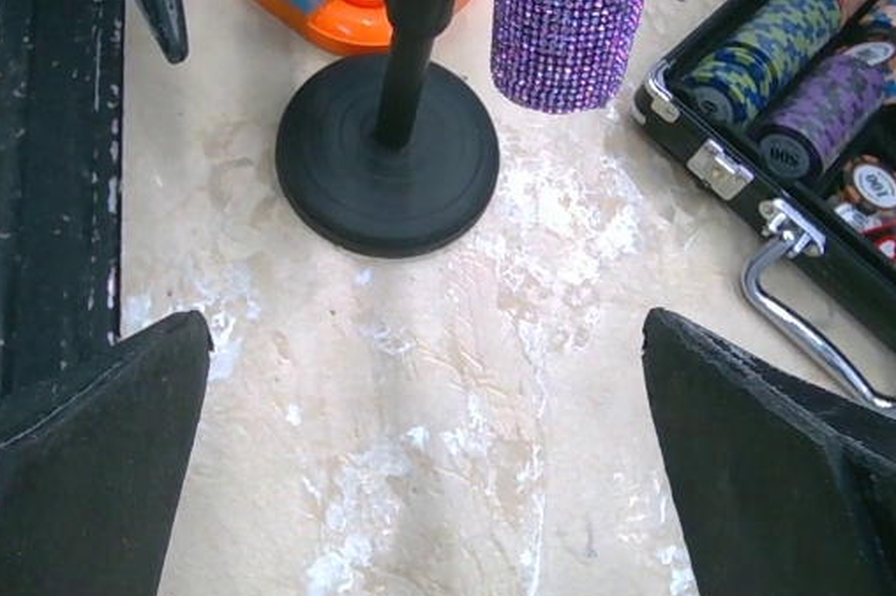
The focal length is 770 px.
Measured against the claw, the orange toy at x=346, y=27 lies left.
Measured along the approach axis, the fingertips are short of the orange toy at x=346, y=27 by 11 inches.
